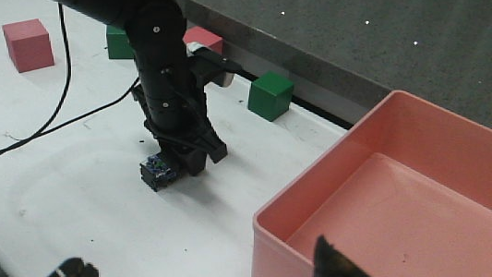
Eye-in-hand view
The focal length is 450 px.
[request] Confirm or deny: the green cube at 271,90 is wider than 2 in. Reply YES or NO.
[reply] YES.
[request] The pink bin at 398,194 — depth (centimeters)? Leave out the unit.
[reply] 58.6
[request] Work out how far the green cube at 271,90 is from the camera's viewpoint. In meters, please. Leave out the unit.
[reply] 0.669
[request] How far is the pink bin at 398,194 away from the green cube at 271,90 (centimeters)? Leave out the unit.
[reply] 22.3
